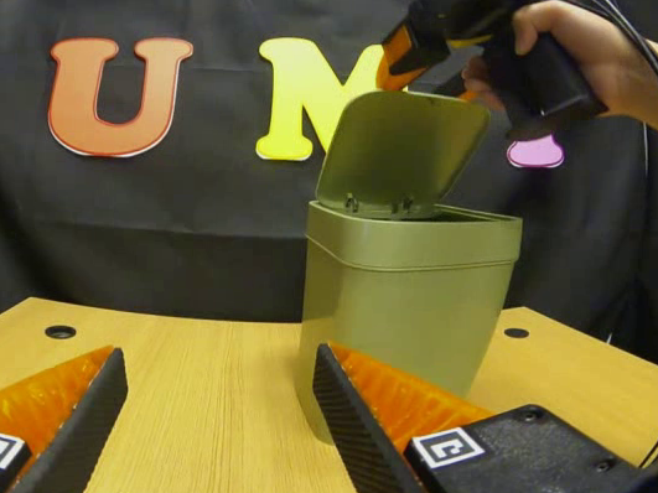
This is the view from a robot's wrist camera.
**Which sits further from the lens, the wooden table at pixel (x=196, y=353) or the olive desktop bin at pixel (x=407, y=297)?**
wooden table

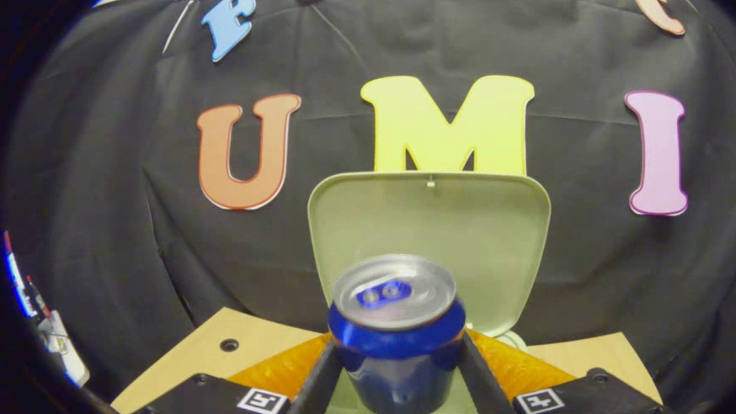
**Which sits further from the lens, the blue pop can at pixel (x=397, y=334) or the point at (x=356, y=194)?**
point at (x=356, y=194)

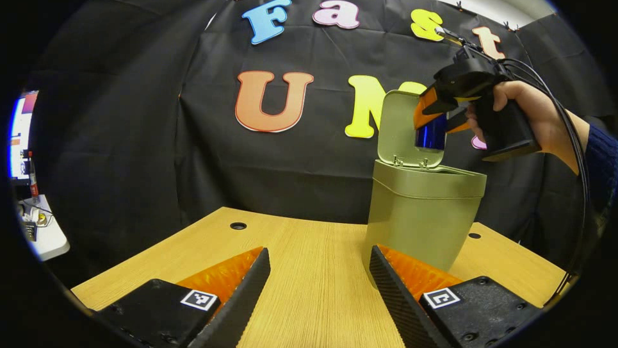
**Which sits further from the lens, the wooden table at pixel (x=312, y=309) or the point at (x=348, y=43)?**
point at (x=348, y=43)

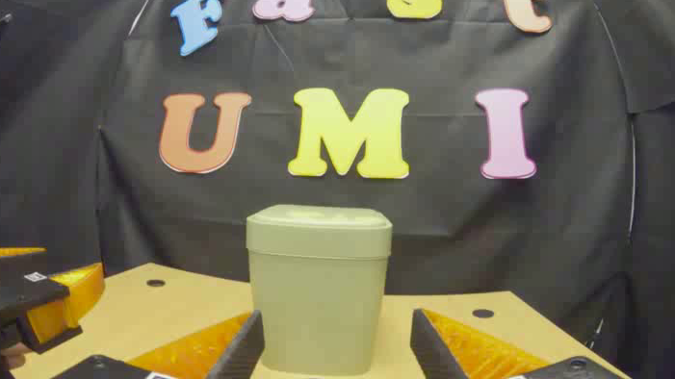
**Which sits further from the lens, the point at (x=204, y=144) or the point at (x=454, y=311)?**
point at (x=204, y=144)

